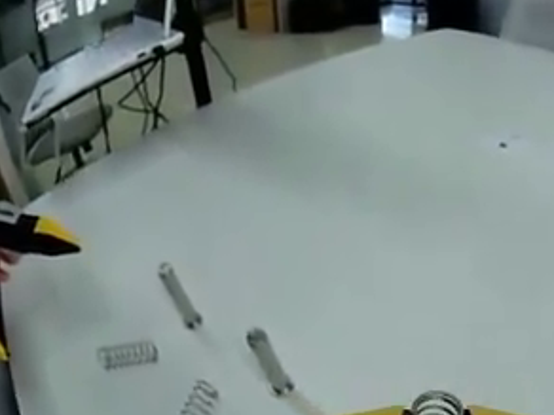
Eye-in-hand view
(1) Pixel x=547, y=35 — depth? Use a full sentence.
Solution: The camera is separated from pixel x=547, y=35 by 83.9 centimeters.
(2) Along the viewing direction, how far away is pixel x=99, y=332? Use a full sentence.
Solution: The z-distance from the camera to pixel x=99, y=332 is 32.5 centimeters.
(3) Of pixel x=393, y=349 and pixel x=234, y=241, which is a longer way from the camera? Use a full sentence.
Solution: Between pixel x=393, y=349 and pixel x=234, y=241, the more distant from the lens is pixel x=234, y=241.
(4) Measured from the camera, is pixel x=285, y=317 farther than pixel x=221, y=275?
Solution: no
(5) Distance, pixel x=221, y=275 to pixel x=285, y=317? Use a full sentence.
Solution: The 3D distance between pixel x=221, y=275 and pixel x=285, y=317 comes to 8.1 centimeters.
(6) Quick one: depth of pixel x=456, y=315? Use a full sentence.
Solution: Looking through the camera, pixel x=456, y=315 is about 25.8 centimeters away.
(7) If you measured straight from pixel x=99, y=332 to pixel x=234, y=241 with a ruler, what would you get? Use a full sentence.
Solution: The estimated distance from pixel x=234, y=241 to pixel x=99, y=332 is 15.6 centimeters.
